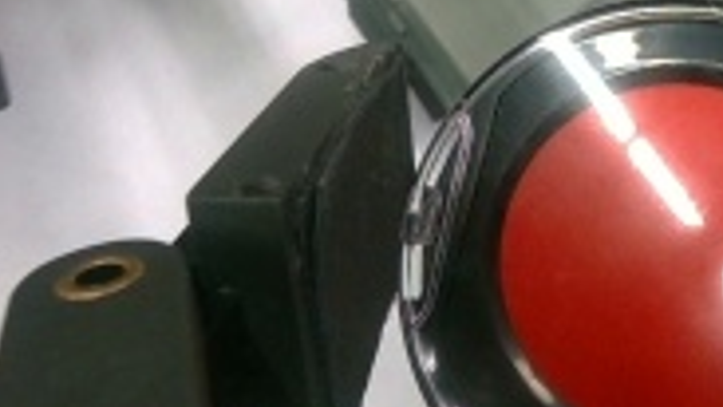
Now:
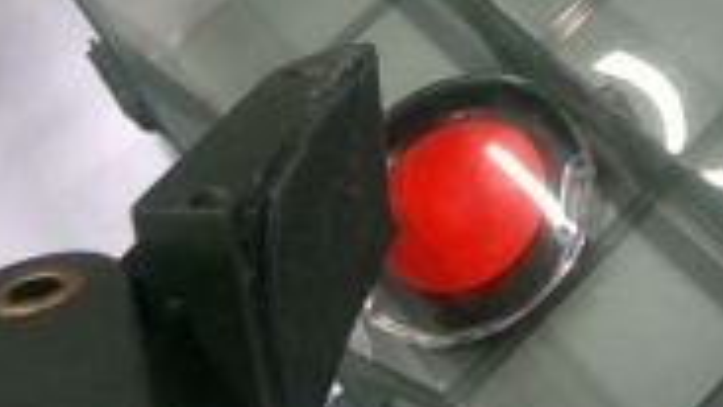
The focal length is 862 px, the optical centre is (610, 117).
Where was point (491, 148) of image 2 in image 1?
out of view
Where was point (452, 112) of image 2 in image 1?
out of view
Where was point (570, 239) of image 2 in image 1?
out of view
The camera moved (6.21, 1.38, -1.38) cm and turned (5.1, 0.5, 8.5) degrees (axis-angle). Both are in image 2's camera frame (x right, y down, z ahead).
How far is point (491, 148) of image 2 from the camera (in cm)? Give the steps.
In image 1: out of view, so can't triangulate
Depth by eye ≈ 18.9 cm
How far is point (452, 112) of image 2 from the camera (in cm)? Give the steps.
In image 1: out of view, so can't triangulate
Depth by eye ≈ 19.5 cm
